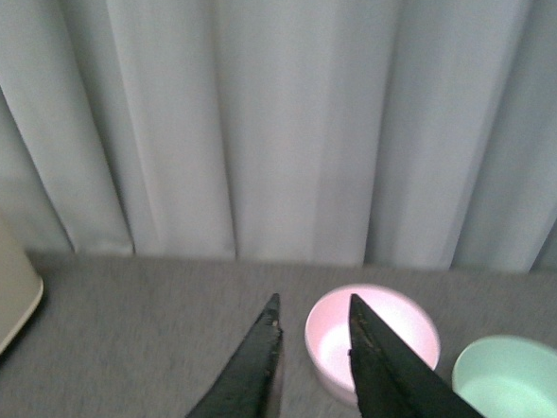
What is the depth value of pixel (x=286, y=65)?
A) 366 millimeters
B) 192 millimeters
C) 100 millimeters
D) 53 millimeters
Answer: A)
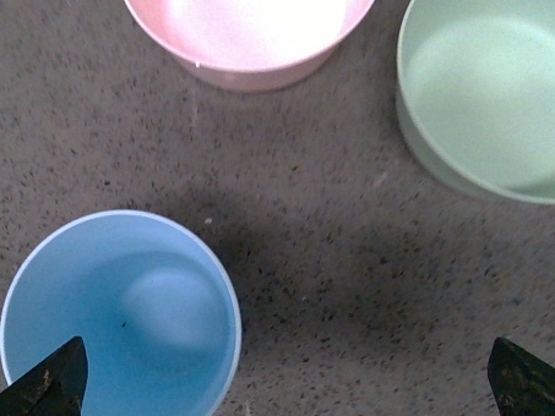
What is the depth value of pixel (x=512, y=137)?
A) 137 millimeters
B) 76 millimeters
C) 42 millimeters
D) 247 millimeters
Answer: D)
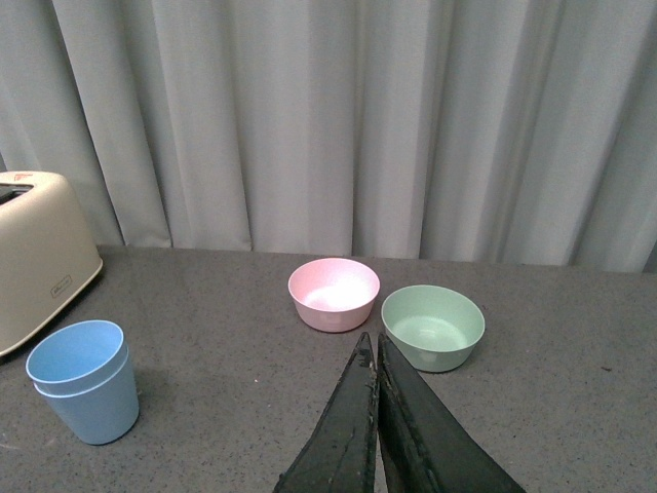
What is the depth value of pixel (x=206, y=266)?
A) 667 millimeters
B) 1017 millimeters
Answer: A)
